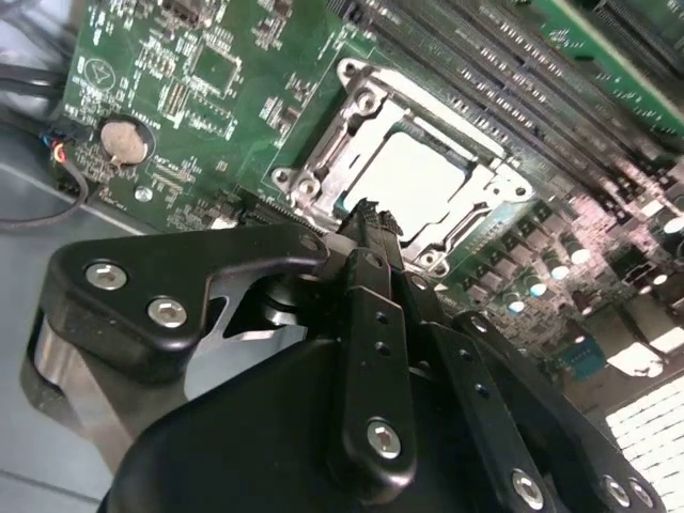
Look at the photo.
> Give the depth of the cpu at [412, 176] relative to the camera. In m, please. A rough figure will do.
0.18 m.
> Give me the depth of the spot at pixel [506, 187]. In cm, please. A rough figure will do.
19 cm.
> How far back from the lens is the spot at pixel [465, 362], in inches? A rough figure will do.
4 in.
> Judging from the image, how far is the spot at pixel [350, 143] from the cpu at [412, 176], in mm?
30 mm.
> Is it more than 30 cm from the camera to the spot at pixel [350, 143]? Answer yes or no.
No.
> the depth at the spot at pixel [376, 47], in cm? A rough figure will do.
16 cm.
